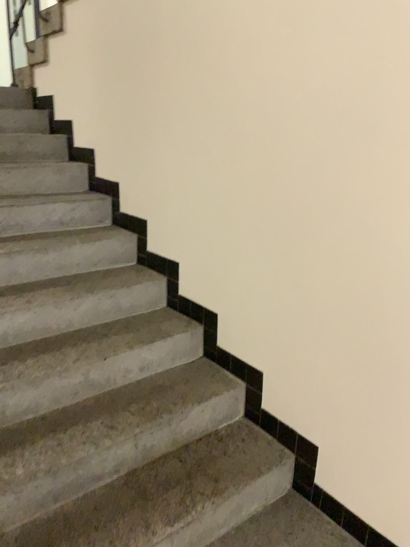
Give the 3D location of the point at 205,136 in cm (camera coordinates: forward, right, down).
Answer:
(191, 0, -55)

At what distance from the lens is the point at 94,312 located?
2080mm

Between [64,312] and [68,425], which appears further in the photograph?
[64,312]

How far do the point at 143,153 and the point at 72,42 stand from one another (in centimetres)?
104

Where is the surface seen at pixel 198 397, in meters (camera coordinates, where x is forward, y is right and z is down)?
(1.84, -0.02, 0.53)

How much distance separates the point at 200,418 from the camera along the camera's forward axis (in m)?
1.84

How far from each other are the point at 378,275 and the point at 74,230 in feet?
5.42

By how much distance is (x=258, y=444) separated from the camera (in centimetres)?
183

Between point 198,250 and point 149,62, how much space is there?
92 centimetres

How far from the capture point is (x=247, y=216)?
1.78 meters

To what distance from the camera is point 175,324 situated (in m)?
2.14

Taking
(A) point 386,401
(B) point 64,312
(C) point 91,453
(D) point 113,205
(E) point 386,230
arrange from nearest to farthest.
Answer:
1. (E) point 386,230
2. (A) point 386,401
3. (C) point 91,453
4. (B) point 64,312
5. (D) point 113,205

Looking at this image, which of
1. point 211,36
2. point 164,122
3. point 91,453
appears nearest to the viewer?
point 91,453

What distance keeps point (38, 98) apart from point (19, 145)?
0.66m

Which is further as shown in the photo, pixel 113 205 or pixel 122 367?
pixel 113 205

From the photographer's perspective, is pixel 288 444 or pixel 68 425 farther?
pixel 288 444

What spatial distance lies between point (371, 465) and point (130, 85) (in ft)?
6.56

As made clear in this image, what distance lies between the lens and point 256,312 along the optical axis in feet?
5.99

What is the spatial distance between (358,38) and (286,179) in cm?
48

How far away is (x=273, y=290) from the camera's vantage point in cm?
173

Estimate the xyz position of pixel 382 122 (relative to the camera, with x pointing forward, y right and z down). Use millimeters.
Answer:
(1275, 499, -408)

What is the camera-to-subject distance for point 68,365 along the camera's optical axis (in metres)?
1.76

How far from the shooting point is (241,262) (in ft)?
6.08
